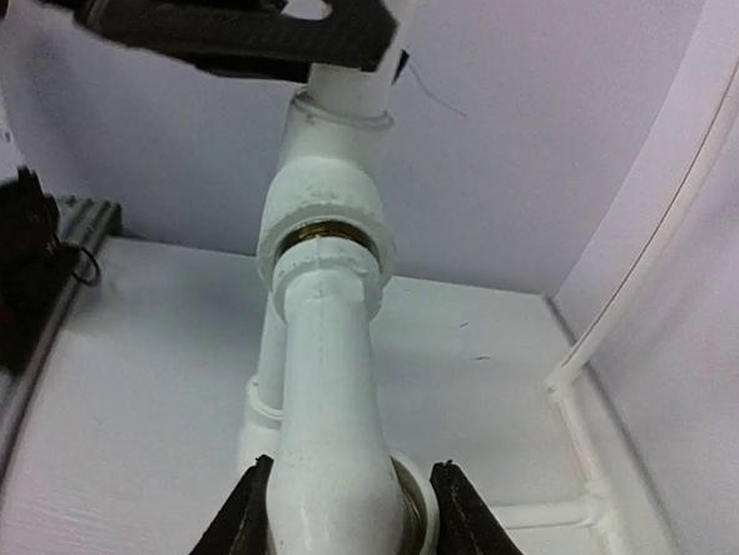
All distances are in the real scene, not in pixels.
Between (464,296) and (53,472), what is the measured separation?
58.4cm

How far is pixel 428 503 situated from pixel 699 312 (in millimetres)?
574

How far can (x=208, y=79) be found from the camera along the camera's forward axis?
1.465ft

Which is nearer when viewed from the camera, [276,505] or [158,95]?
[276,505]

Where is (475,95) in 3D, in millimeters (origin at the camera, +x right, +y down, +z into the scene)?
(137, -231, 509)

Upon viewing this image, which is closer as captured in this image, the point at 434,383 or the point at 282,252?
the point at 282,252

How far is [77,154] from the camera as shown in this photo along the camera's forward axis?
0.473 metres

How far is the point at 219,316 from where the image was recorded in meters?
0.484

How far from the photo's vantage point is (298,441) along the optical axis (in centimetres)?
6.8

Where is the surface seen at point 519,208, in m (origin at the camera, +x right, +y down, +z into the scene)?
(0.228, -0.104, 0.626)

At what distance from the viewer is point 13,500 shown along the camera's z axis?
238 mm

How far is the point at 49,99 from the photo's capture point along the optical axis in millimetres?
418

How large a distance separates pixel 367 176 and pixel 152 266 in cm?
47.8

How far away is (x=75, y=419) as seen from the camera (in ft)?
1.054

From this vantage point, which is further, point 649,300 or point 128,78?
point 649,300

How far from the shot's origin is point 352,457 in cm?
6.5

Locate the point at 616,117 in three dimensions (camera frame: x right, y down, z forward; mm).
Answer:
(375, -238, 548)

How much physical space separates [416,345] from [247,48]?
0.475 metres

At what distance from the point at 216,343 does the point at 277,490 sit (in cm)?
42.1

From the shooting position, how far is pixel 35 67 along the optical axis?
0.386 m

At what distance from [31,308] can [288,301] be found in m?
0.435

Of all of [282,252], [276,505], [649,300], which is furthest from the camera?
[649,300]

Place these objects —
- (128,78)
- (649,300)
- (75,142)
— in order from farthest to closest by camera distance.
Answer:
1. (649,300)
2. (75,142)
3. (128,78)
